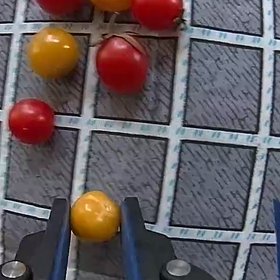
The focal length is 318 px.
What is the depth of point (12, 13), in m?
0.147
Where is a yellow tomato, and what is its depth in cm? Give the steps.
Location: (94, 216)
Edges: (94, 190), (94, 242)
Span in pixels = 242 − 190 = 52 px
True span ≈ 2.1 cm
Depth = focal length × true span ÷ span in pixels = 318 × 2.1 ÷ 52 = 12.8 cm
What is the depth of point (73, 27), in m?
0.140
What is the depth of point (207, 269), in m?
0.125
